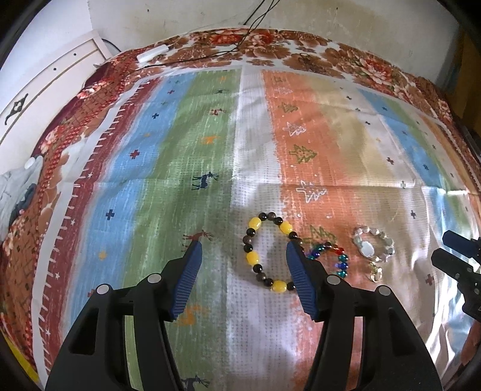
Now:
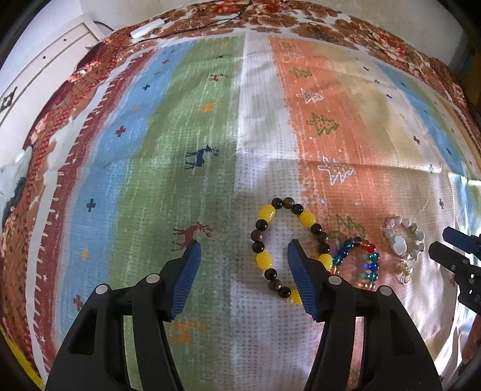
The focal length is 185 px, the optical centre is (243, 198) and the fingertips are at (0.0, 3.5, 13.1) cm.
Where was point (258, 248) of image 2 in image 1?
[248, 249]
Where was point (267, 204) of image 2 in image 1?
[255, 217]
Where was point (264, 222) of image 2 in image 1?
[252, 230]
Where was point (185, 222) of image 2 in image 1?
[192, 230]
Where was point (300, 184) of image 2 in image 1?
[281, 203]
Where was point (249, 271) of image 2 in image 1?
[241, 266]
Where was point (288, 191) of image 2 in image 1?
[272, 207]
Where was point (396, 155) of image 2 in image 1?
[367, 176]
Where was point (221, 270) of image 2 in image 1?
[220, 265]
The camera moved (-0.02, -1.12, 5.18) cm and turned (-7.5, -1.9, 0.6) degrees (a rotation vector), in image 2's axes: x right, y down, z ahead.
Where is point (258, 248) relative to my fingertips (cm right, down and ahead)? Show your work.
In image 1: (248, 249)
Lens distortion: small
Corrected for the turn = (248, 249) rotated by (7.5, 1.9, -0.6) degrees = (254, 224)
Disparity in y = 224 - 248 = -24 px
Pixels from centre = 224 - 198 = 26 px
Depth = (focal length × move down - pixels from centre × move ahead) / disparity = (185 × (-1.12) - 26 × 5.18) / (-24) = (-207.2 - 134.68) / (-24) = -341.88 / (-24) = 14.2 cm
Right of the camera = (x - centre x) × depth / focal length = (258 - 243) × 14.2 / 185 = 1.2 cm
Down from the camera = (y - centre y) × depth / focal length = (248 - 198) × 14.2 / 185 = 3.8 cm
From the fingertips = (right, down, depth) - fingertips = (1.2, 3.8, 14.2) - (0.0, 3.5, 13.1) = (1.2, 0.3, 1.1) cm
Would closing now pinch that exact spot? maybe
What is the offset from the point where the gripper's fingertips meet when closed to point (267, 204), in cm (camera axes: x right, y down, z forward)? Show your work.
In image 1: (255, 217)
Lens distortion: too large to triangulate
Depth ≈ 15.2 cm
Right of the camera = (x - centre x) × depth / focal length = (267 - 243) × 15.2 / 185 = 2.0 cm
Down from the camera = (y - centre y) × depth / focal length = (204 - 198) × 15.2 / 185 = 0.5 cm
From the fingertips = (right, down, depth) - fingertips = (2.0, 0.5, 15.2) - (0.0, 3.5, 13.1) = (2.0, -3.0, 2.1) cm
Would closing now pinch that exact spot? no
